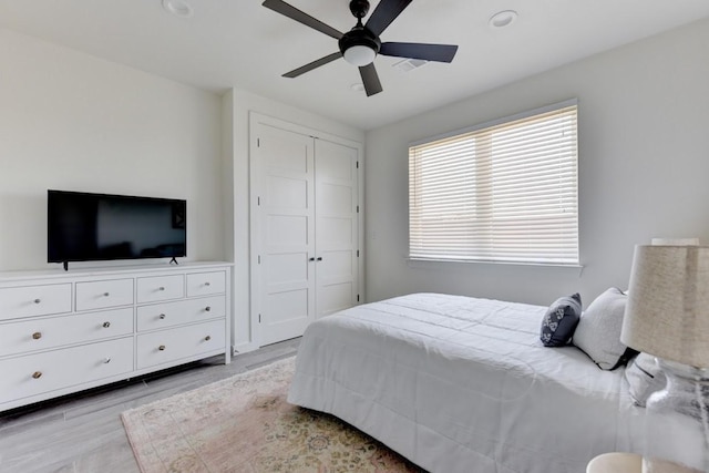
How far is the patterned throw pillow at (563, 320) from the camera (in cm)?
159.0
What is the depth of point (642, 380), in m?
1.13
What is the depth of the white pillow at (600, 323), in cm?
142.7
